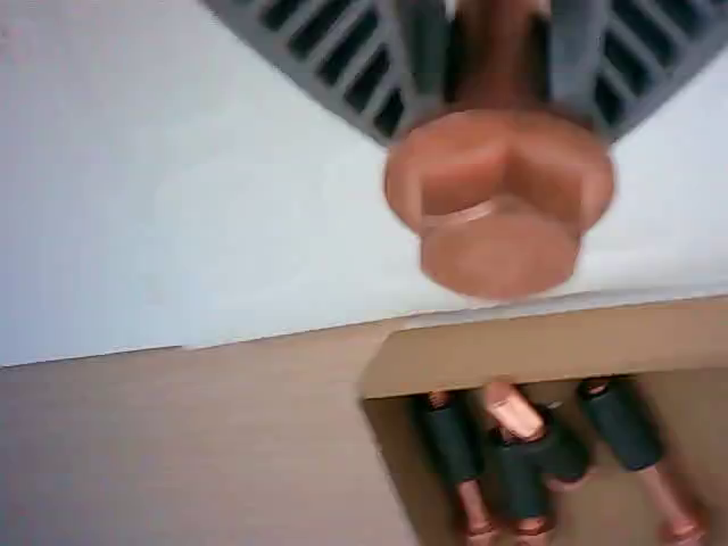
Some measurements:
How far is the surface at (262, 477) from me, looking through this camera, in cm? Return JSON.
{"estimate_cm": 29.0}
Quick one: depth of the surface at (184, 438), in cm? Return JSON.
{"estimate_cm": 28.8}
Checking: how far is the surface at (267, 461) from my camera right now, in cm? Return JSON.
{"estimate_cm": 29.4}
